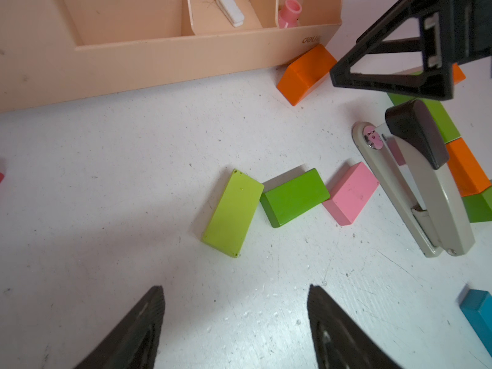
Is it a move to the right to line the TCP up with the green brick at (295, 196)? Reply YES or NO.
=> YES.
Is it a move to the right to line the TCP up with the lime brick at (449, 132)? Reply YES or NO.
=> YES.
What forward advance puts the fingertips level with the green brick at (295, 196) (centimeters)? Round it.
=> Estimated 9 cm.
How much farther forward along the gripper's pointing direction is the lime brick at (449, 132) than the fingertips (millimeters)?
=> Roughly 178 mm ahead of the tips.
